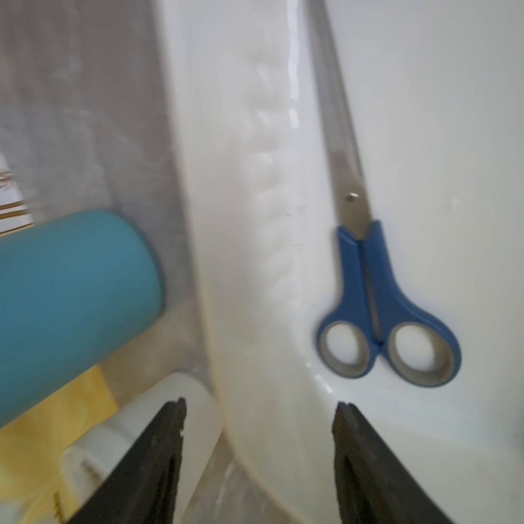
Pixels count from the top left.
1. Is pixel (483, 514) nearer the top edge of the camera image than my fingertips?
no
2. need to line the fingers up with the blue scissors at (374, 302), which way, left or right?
right
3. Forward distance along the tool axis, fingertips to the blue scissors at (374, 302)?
~5.9 centimetres
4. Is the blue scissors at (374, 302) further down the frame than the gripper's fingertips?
no
